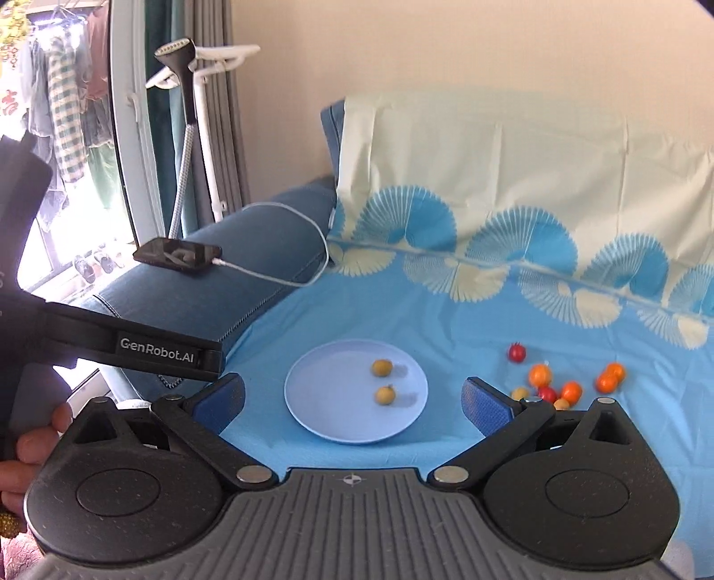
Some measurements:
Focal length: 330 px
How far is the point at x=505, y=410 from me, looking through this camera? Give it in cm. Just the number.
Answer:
9.2
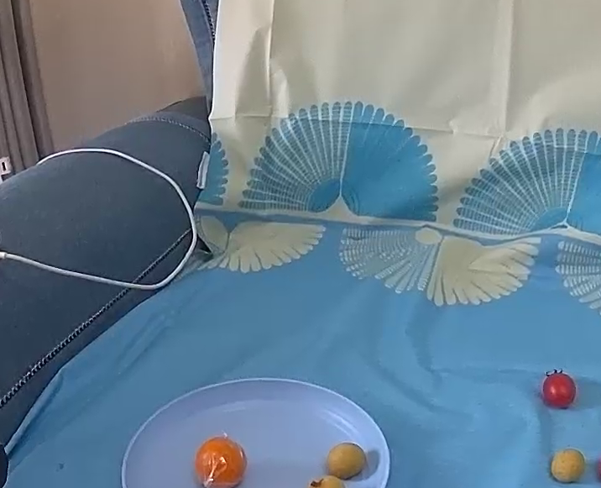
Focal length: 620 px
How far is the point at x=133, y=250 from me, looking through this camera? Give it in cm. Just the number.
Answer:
69.0
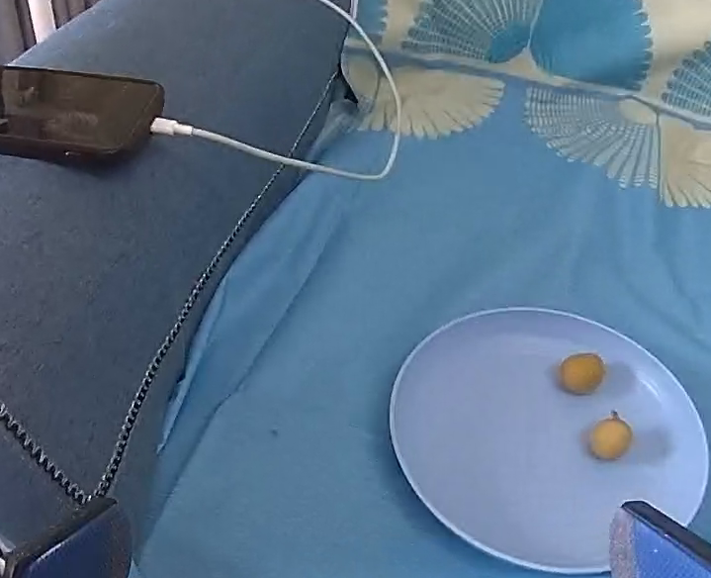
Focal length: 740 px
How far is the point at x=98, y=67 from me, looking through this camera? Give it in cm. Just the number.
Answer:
44.0
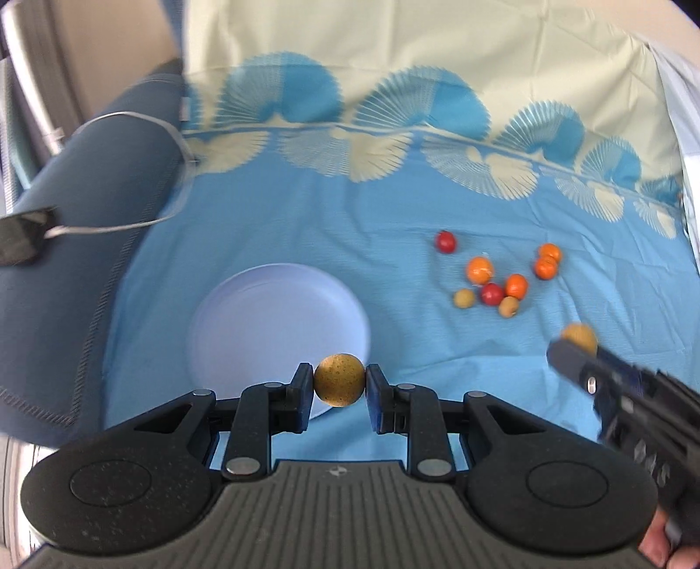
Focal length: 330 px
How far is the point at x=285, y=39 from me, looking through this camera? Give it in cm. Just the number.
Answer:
45.9
